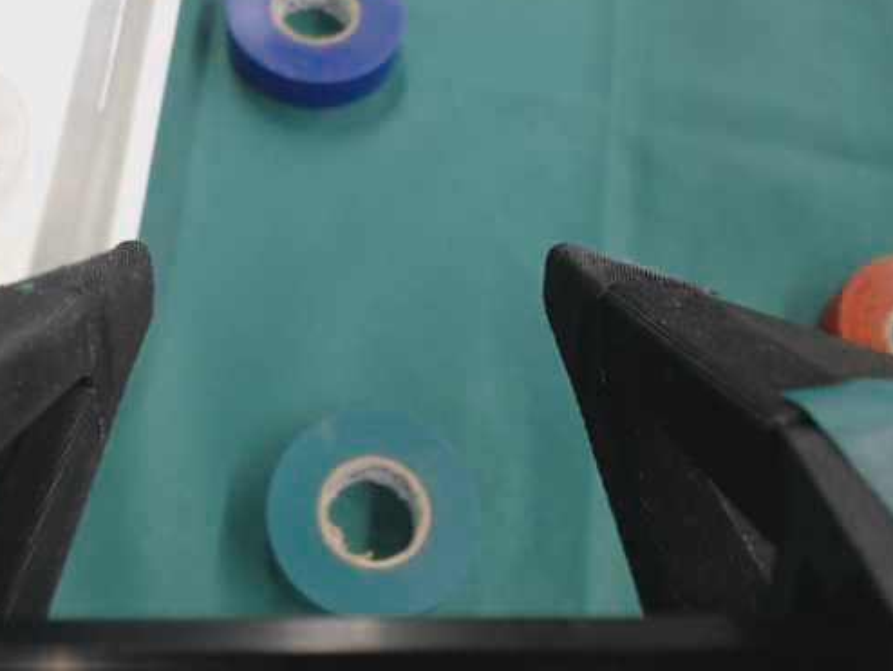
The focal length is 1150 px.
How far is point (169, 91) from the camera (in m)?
0.47
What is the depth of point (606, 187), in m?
0.48
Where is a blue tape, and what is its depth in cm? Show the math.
Pixel: (311, 73)
Endpoints: (228, 24), (402, 24)
Size in the image = 402 − 228 = 174 px
Real size ≈ 7.2 cm
Depth = focal length × real size ÷ size in the image = 1150 × 7.2 ÷ 174 = 47.6 cm
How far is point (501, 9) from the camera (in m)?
0.52
